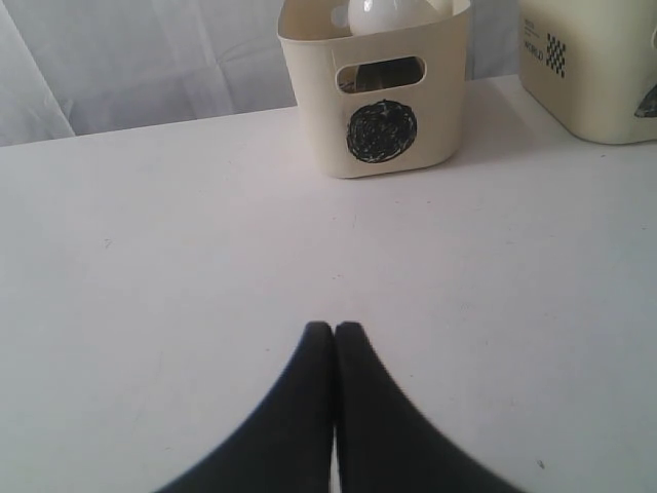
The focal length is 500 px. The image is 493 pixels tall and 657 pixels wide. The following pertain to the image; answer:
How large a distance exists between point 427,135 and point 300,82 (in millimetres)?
129

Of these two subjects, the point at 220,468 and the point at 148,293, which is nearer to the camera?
the point at 220,468

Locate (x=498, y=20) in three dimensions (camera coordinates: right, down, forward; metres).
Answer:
(0.232, -0.276, 0.692)

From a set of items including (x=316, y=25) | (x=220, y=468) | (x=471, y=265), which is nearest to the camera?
(x=220, y=468)

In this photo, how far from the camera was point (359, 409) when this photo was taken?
7.9 centimetres

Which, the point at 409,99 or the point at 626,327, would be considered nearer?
the point at 626,327

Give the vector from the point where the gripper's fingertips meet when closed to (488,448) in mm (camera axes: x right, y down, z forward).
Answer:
(81, 84, 144)

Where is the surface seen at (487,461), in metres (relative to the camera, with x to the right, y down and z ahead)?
(0.081, 0.120, 0.258)

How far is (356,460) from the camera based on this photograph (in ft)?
0.217

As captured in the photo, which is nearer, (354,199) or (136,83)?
(354,199)

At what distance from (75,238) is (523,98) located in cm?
52.8

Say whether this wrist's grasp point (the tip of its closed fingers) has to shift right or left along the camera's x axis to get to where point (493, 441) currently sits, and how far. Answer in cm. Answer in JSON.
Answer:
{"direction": "right", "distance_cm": 8.5}

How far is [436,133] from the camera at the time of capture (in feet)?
1.584

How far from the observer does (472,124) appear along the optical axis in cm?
57.8

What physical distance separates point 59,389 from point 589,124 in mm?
493

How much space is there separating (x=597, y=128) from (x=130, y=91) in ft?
2.073

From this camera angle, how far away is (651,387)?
279mm

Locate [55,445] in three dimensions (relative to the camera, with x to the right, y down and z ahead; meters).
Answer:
(-0.161, 0.131, 0.303)

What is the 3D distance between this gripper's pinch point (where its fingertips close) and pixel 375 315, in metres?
0.239

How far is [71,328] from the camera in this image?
1.283ft

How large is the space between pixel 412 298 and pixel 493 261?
0.072 meters

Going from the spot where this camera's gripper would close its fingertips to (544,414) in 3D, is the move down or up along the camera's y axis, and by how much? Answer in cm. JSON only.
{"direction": "down", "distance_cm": 7.1}

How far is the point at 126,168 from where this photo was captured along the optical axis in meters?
0.621

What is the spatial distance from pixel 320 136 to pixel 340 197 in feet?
0.204

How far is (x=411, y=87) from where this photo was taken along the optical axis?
448 millimetres

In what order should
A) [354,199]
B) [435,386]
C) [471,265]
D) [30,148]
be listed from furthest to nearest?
[30,148] > [354,199] > [471,265] > [435,386]

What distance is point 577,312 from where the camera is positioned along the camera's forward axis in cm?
33.1
